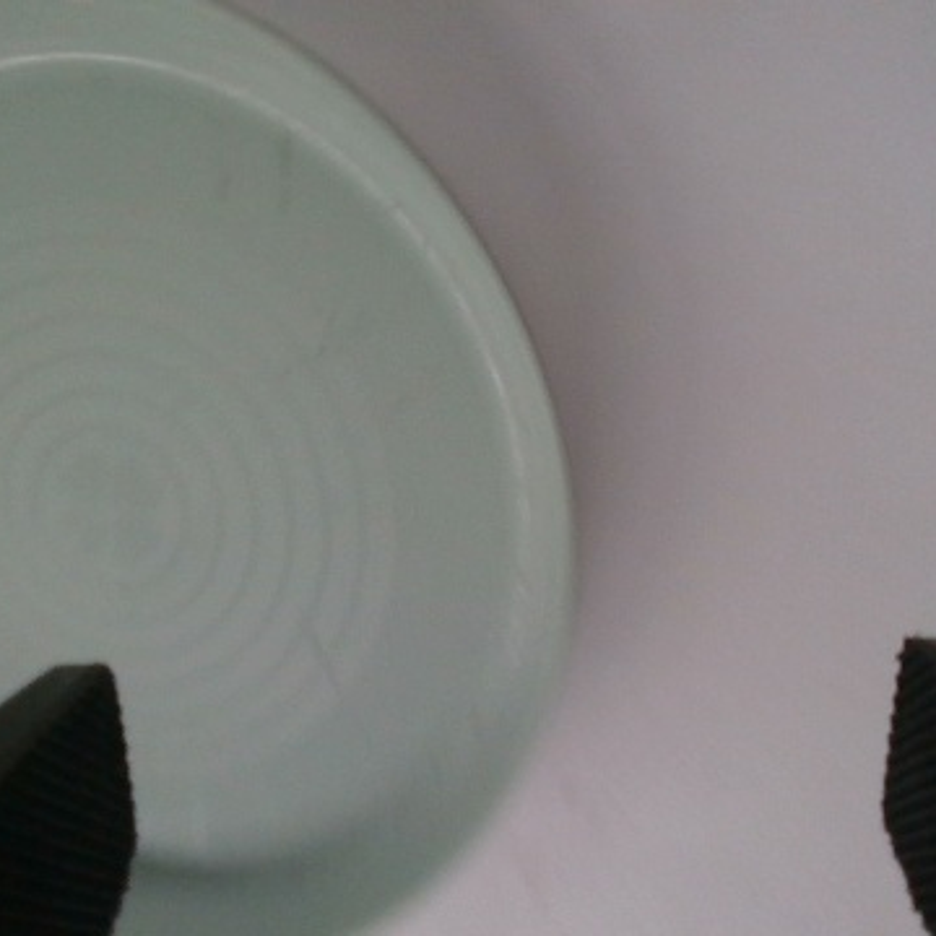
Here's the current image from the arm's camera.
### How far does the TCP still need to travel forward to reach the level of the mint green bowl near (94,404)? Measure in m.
0.100 m.

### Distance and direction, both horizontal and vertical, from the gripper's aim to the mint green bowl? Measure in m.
0.073 m to the left, then 0.010 m up.

